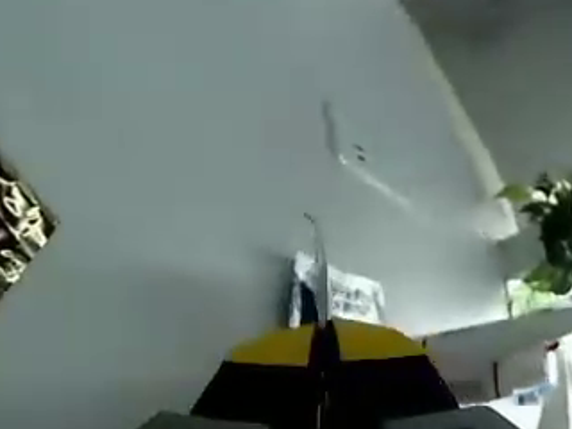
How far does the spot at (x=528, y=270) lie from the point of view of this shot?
33.9 inches
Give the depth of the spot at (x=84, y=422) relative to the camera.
4.1 inches
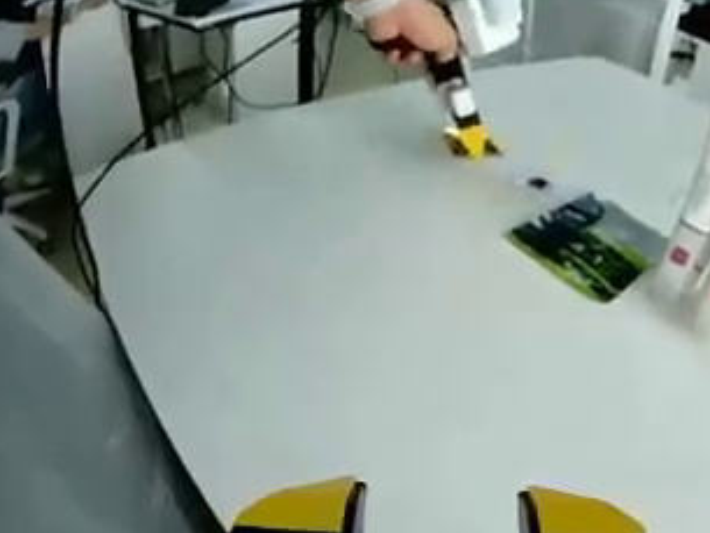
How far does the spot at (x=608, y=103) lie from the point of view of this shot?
29.6 inches
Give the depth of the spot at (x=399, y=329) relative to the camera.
13.6 inches
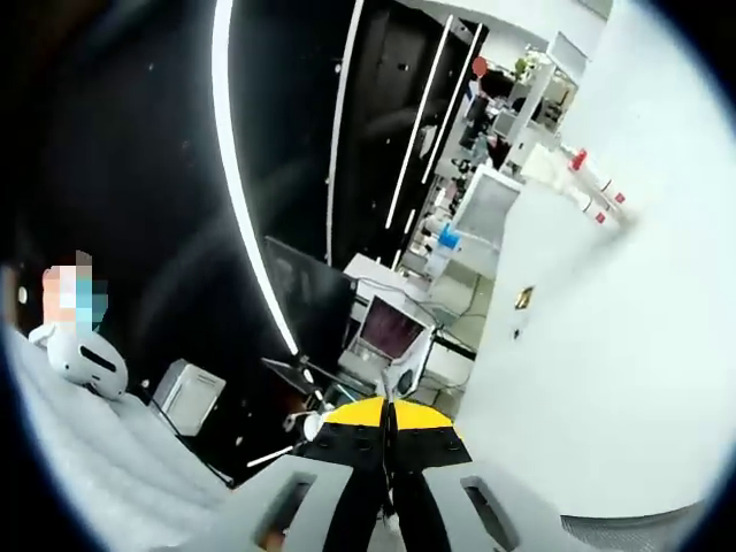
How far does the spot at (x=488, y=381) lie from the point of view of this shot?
19.6 inches
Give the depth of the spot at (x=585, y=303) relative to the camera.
11.0 inches
